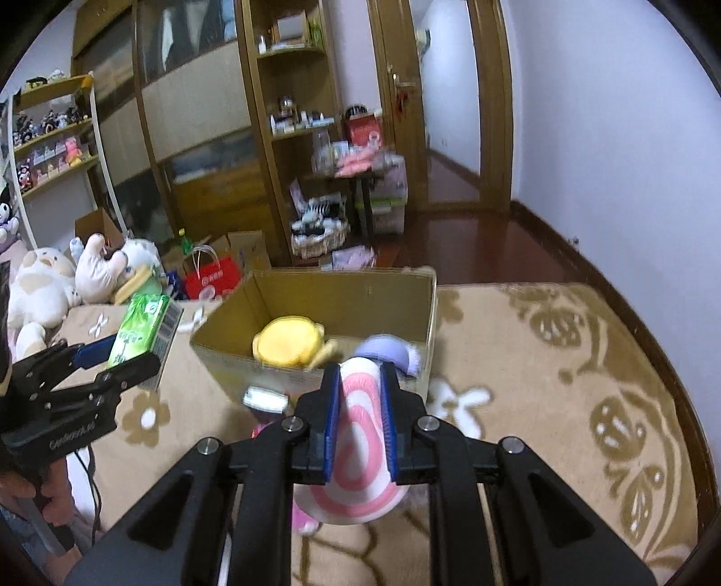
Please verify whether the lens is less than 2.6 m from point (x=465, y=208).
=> yes
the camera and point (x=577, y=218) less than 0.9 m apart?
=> no
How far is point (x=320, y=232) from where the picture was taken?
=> 1.28 m
